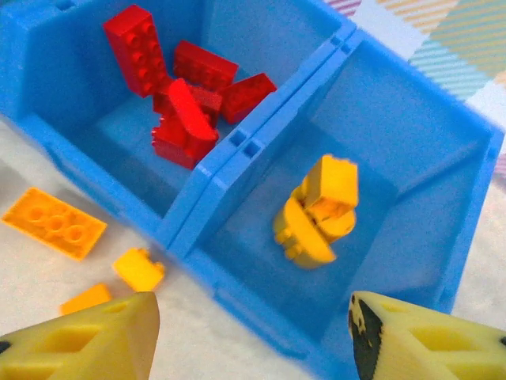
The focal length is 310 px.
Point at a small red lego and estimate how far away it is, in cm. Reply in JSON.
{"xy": [130, 31], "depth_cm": 22.3}
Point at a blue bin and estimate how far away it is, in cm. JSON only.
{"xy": [349, 100], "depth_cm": 30.6}
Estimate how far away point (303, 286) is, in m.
0.27
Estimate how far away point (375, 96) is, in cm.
28.8
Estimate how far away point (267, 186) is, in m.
0.30
